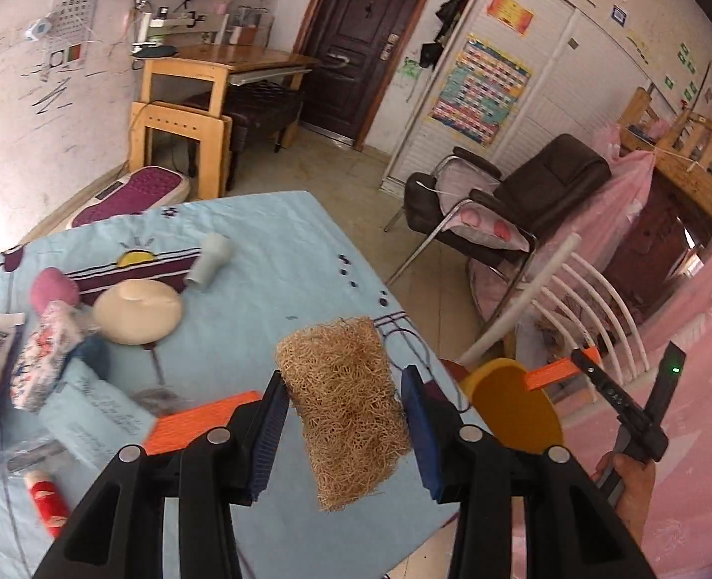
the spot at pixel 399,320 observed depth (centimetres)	30
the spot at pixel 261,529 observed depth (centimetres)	14
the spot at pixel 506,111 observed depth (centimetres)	162
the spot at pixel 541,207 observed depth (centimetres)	110
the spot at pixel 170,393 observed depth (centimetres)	17
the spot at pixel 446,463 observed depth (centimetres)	7
